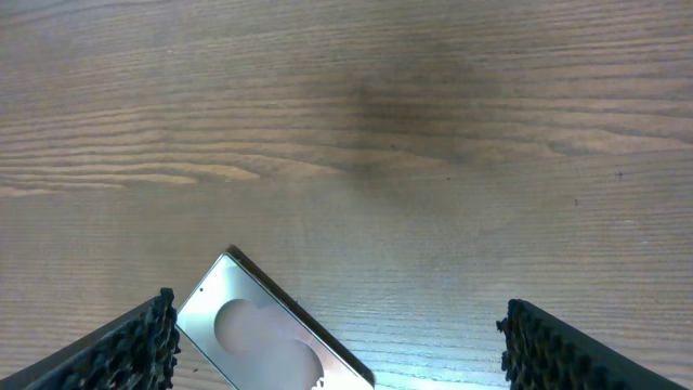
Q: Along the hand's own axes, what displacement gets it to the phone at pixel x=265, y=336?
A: Left 6.7 cm; down 15.3 cm; forward 13.2 cm.
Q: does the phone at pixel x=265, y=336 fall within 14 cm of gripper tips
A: No.
